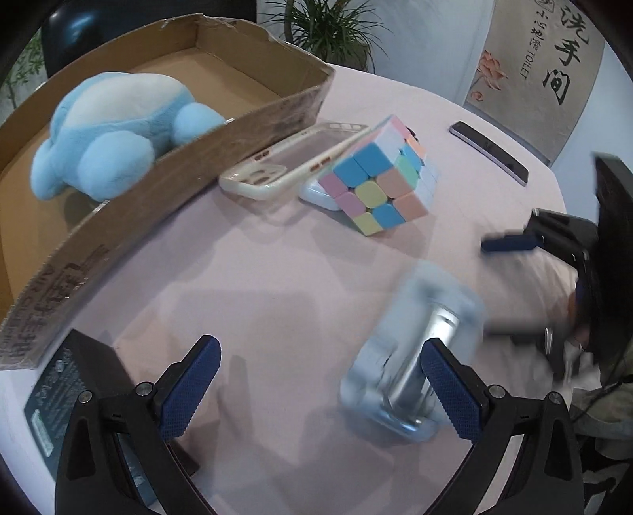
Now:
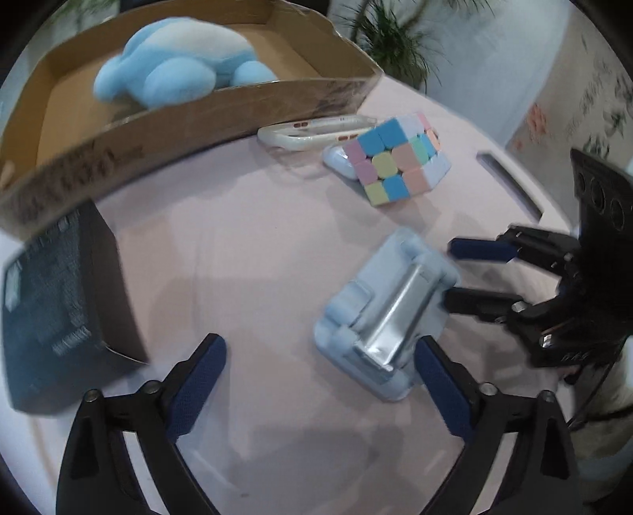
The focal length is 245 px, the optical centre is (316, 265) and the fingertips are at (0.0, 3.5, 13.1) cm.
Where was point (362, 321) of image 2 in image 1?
[386, 376]
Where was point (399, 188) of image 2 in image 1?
[392, 216]
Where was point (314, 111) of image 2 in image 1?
[272, 137]
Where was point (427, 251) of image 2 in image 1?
[443, 286]
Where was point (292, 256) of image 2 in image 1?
[300, 328]
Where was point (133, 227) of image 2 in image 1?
[127, 332]
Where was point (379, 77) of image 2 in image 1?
[333, 77]
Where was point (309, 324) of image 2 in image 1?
[335, 395]
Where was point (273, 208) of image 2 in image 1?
[263, 275]
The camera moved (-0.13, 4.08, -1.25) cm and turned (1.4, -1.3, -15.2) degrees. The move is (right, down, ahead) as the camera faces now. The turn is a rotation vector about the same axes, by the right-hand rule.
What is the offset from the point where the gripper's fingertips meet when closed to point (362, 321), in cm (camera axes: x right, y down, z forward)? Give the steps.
Match in image 1: (386, 376)
Lens distortion: too large to triangulate
Depth: about 11.7 cm
Right of the camera = (x - centre x) * depth / focal length = (362 - 316) * 11.7 / 245 = 2.2 cm
Down from the camera = (y - centre y) * depth / focal length = (321 - 265) * 11.7 / 245 = 2.7 cm
Offset = (right, down, depth) - fingertips = (2.2, 2.7, 11.7) - (0.0, 3.5, 13.1) = (2.2, -0.8, -1.4) cm
If I closed now, would that point be between the fingertips? maybe
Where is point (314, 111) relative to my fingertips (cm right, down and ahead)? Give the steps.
Match in image 1: (272, 137)
Lens distortion: too large to triangulate
Depth: about 21.6 cm
Right of the camera: about -0.2 cm
Down from the camera: about -15.8 cm
Offset = (right, down, depth) - fingertips = (-0.2, -15.8, 21.6) - (0.0, 3.5, 13.1) = (-0.2, -19.3, 8.5) cm
If I closed now, would that point be between the fingertips? no
